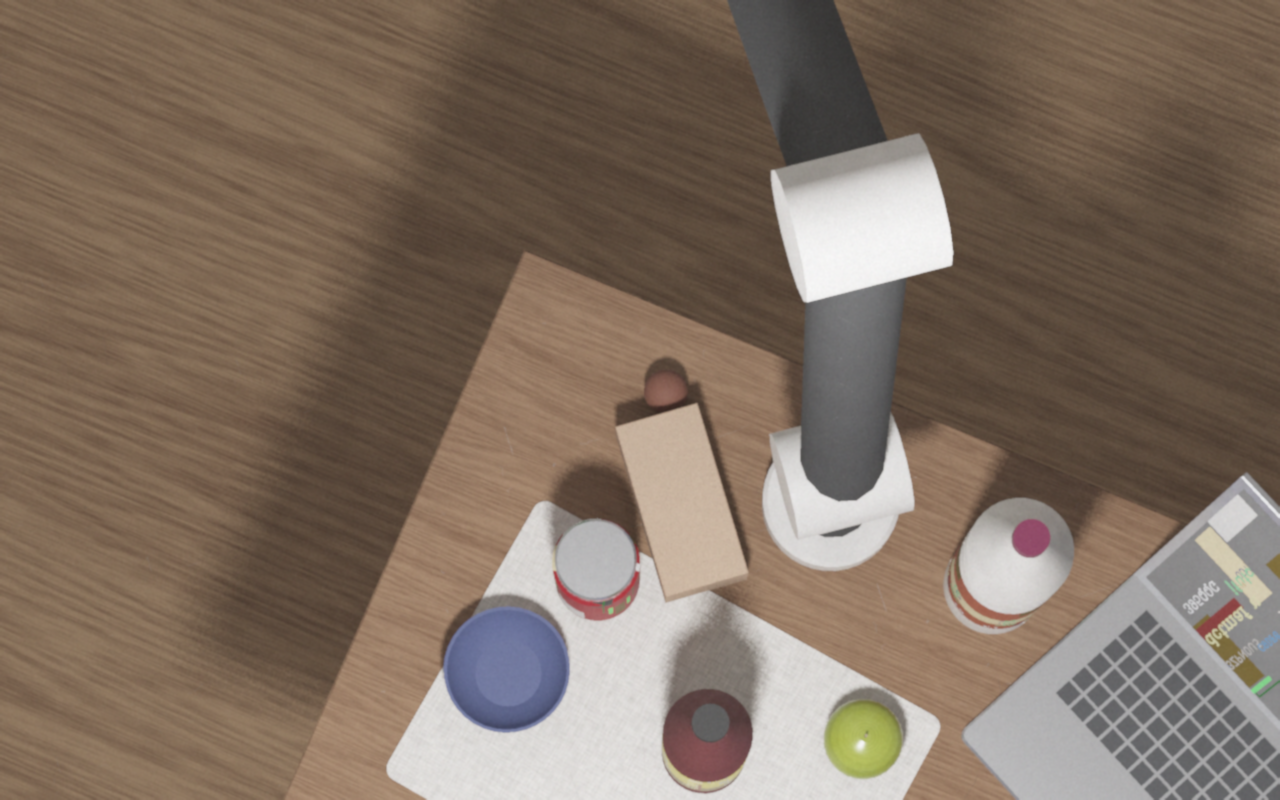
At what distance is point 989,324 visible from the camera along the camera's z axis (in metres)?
3.856

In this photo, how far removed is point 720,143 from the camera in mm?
3895

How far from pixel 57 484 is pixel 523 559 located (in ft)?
3.225

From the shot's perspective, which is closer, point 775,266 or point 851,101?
point 851,101

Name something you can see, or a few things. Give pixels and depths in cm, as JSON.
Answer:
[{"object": "bottle", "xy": [1008, 565], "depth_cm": 274.4}, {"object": "box", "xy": [681, 503], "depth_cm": 297.6}]

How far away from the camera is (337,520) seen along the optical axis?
12.519ft

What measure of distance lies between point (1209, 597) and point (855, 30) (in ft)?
3.840

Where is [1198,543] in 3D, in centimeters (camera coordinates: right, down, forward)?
(48.6, 12.5, 292.1)

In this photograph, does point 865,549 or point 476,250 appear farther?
point 476,250

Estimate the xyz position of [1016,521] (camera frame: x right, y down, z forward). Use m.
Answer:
(0.308, 0.099, 2.743)

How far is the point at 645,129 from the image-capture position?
389.8 centimetres

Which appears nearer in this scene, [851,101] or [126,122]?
[851,101]

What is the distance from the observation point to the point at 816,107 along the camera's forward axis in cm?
229.2

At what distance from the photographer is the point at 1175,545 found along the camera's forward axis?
115.93 inches

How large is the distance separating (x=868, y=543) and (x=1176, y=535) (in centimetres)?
27.1

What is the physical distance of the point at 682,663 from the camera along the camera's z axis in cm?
300.0

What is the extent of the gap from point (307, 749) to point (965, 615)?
0.597m

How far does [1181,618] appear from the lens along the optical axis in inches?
117.74
